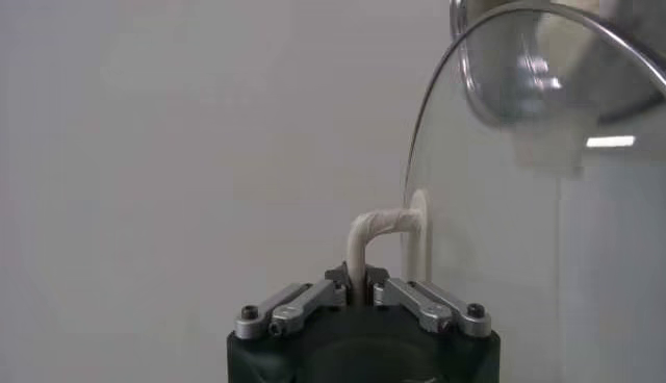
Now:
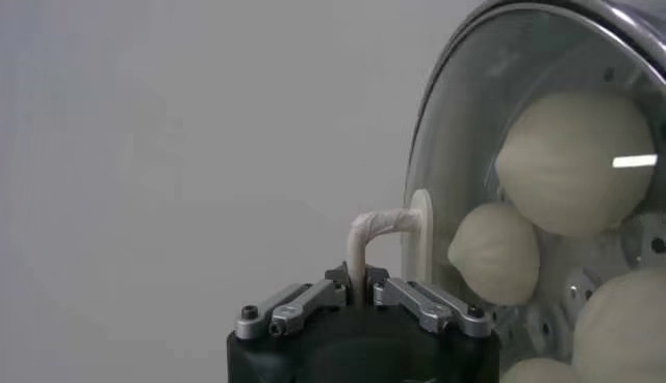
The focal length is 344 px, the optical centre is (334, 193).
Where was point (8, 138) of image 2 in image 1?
out of view
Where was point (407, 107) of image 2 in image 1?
out of view
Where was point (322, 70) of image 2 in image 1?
out of view
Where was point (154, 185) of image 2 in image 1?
[222, 20]
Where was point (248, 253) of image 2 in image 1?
[306, 81]
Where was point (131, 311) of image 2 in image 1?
[208, 139]
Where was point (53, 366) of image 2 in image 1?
[149, 190]
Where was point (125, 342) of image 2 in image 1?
[205, 167]
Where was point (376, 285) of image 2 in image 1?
on the gripper
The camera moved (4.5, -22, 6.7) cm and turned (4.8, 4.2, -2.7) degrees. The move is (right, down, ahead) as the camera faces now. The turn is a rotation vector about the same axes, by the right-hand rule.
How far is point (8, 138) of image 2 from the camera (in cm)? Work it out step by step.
In image 1: out of view, so can't triangulate
Estimated depth ≈ 45.8 cm
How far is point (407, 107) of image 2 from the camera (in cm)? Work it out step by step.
In image 1: out of view, so can't triangulate
Estimated depth ≈ 47.1 cm
